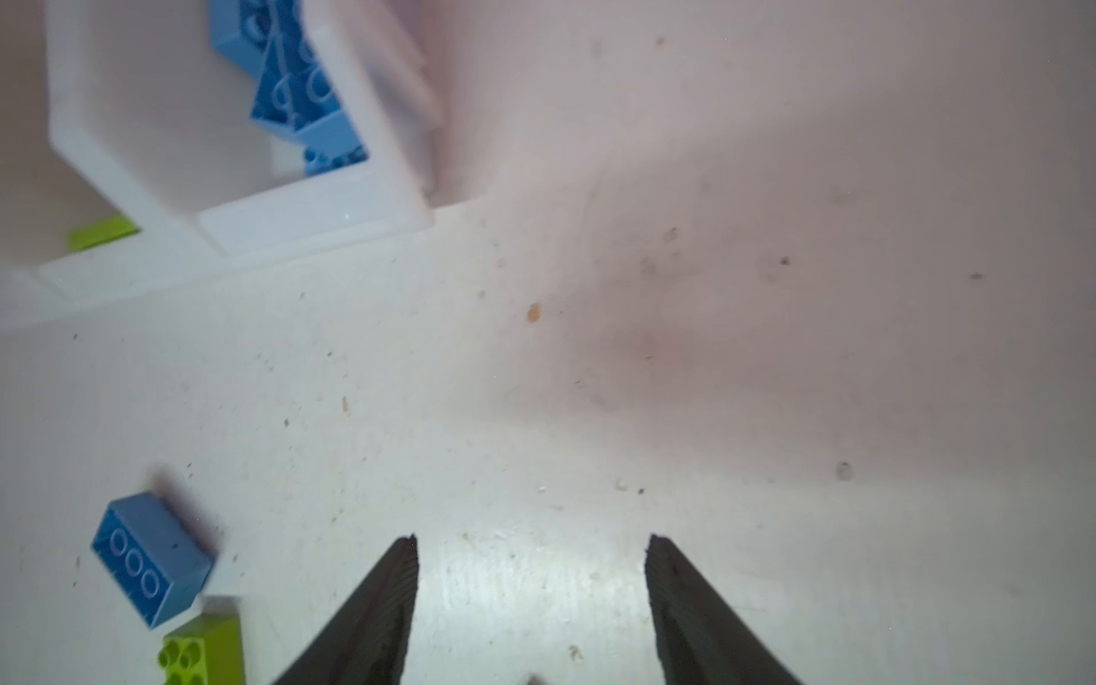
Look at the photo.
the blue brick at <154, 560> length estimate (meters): 0.071
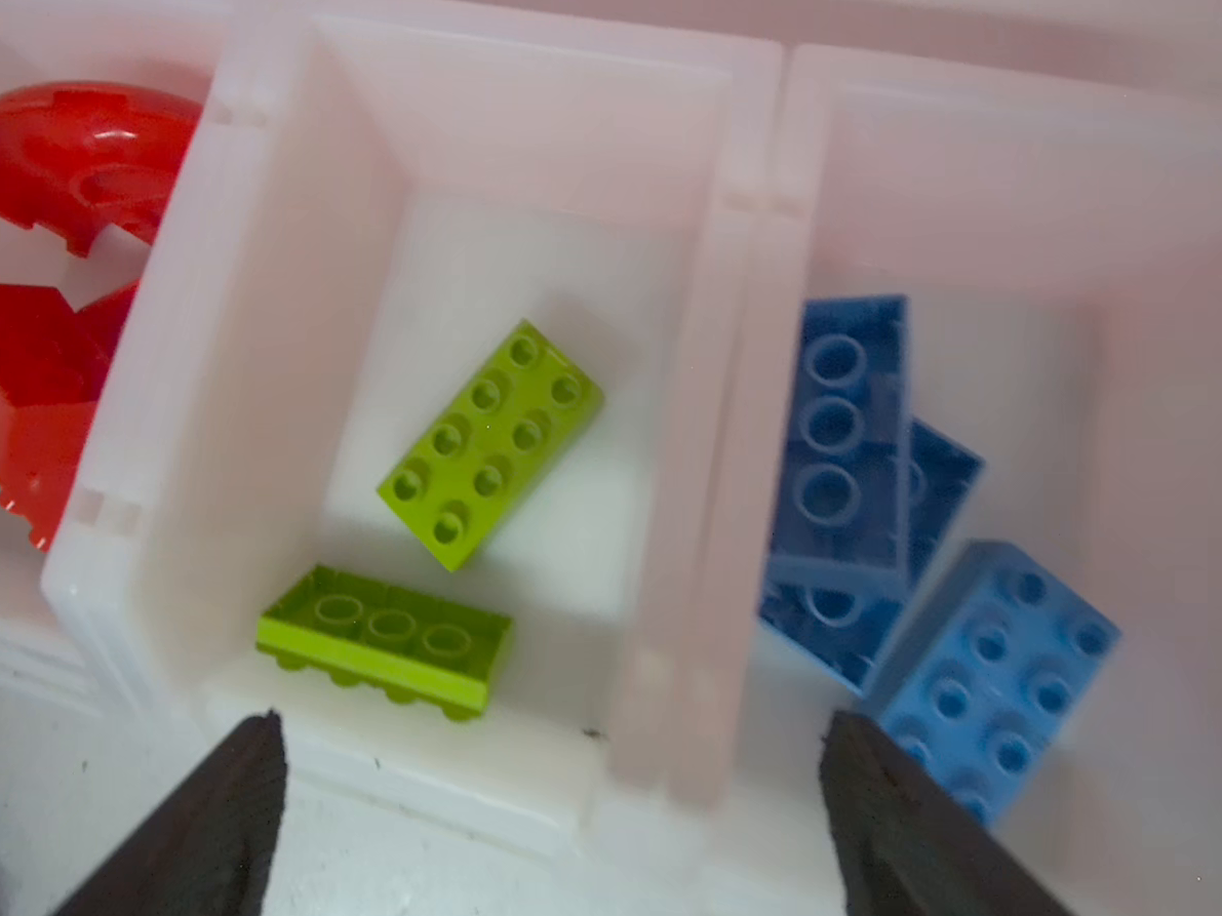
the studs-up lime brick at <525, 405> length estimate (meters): 0.063
